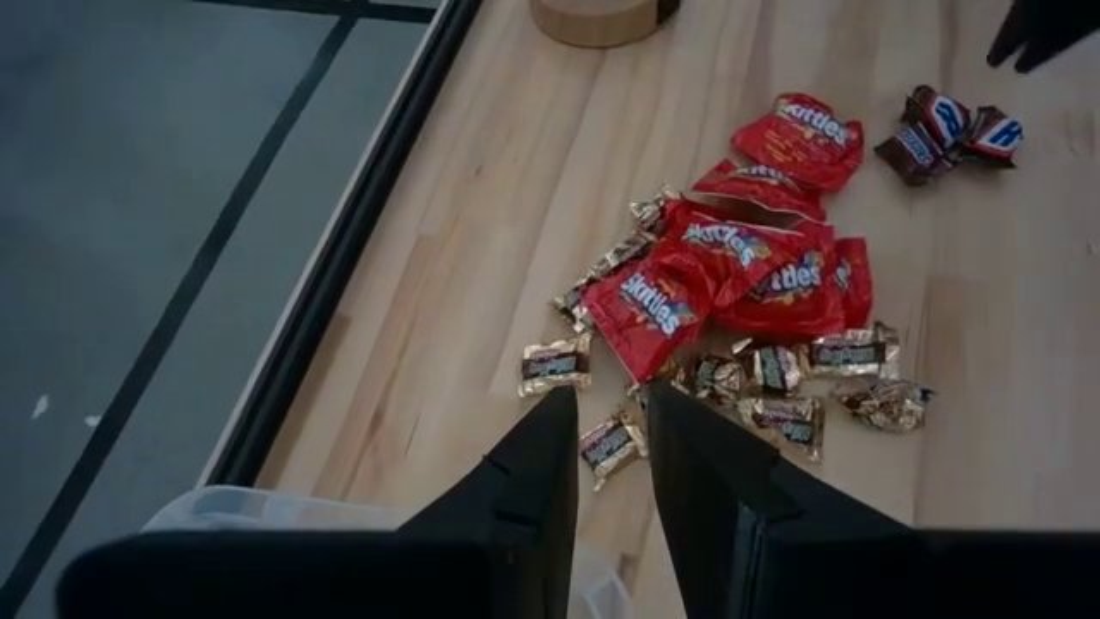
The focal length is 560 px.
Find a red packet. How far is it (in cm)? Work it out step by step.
Location: (796, 138)
Edge pixels: (762, 117), (856, 166)
Size in pixels = √((856 - 762)² + (166 - 117)²) = 106 px
Actual size ≈ 7.4 cm
Depth = focal length · actual size / size in pixels = 560 · 7.4 / 106 = 39.1 cm
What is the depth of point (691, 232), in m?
0.338
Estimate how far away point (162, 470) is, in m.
1.305
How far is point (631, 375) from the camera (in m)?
0.352
